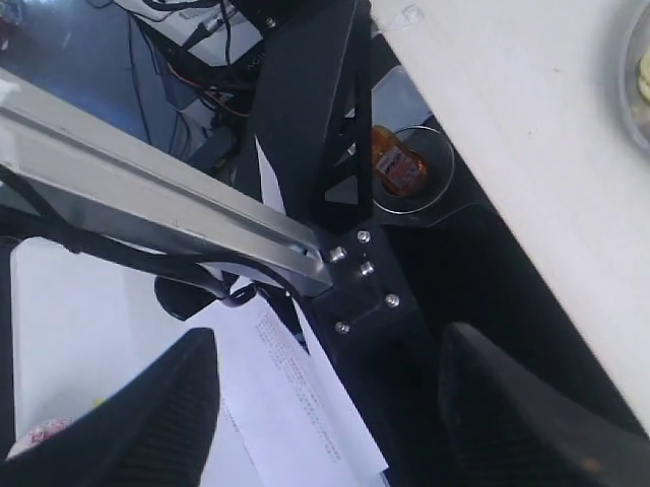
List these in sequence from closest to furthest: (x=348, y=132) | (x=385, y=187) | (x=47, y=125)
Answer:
1. (x=47, y=125)
2. (x=348, y=132)
3. (x=385, y=187)

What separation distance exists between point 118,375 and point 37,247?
0.156 m

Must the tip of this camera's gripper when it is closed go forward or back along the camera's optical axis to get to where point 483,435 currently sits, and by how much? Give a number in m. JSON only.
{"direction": "back", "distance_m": 0.027}

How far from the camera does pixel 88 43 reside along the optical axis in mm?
2428

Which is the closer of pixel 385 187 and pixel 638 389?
pixel 638 389

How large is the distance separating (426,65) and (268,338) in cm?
27.6

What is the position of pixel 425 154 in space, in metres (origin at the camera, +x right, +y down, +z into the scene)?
(0.264, -0.180, 1.306)

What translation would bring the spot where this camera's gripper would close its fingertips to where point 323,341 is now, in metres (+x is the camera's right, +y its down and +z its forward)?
(-0.002, 0.029, 0.148)

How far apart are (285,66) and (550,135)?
9.85 inches

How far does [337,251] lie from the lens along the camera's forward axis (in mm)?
305

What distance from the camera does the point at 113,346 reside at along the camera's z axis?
457mm

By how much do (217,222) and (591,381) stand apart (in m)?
0.249

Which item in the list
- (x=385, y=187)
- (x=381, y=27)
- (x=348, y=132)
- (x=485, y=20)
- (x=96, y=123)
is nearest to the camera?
(x=96, y=123)

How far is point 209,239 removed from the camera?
20.6 centimetres

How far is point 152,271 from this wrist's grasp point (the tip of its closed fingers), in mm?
103

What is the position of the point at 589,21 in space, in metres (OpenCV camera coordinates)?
(0.186, -0.141, 0.353)

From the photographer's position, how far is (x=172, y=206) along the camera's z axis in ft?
0.634

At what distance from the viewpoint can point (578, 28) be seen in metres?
0.356

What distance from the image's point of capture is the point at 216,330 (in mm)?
498

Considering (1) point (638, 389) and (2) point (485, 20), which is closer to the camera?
(1) point (638, 389)

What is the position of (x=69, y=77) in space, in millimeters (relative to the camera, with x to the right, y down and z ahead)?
(-1223, -704, 2434)

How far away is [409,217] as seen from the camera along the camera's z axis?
127.9 cm

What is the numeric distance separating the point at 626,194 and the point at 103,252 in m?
0.296

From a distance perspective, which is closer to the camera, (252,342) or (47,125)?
(47,125)

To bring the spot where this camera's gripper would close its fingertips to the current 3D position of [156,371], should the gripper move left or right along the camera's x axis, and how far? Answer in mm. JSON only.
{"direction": "left", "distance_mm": 32}

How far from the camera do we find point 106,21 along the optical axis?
2394 mm

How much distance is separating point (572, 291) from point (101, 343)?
387 millimetres
